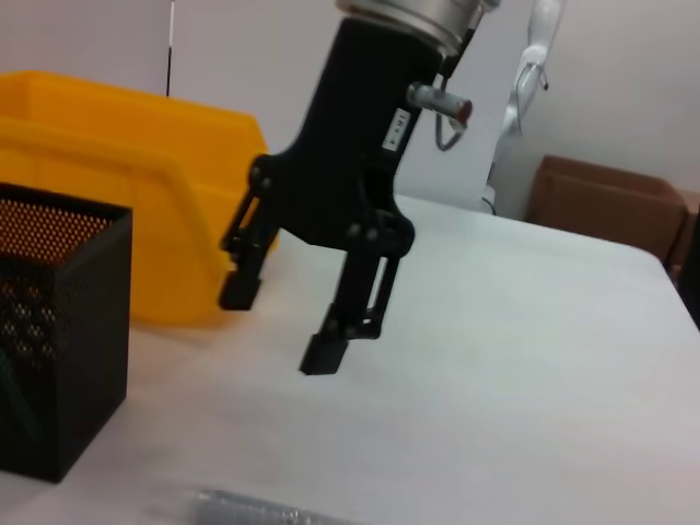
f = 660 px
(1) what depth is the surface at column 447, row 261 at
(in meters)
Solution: ~0.616 meters.
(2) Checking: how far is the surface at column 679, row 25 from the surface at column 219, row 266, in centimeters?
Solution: ~273.1 centimeters.
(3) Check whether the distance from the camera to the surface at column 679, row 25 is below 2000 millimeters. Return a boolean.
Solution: False
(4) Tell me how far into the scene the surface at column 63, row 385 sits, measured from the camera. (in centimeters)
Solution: ~28.2 centimeters.
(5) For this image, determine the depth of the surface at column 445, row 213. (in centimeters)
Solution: ~74.9 centimeters.
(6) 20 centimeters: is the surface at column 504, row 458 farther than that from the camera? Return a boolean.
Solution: True
